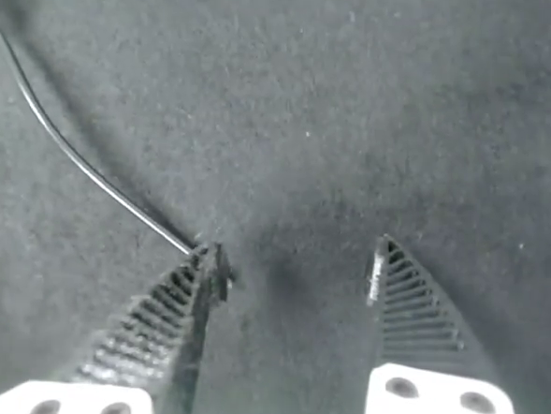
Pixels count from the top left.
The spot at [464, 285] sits 5.4 in from the camera.
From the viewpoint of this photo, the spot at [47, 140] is 5.8 in away.
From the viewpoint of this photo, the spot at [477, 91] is 5.5 in away.
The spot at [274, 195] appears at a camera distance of 5.6 in.
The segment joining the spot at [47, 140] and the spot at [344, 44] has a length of 4.3 in.
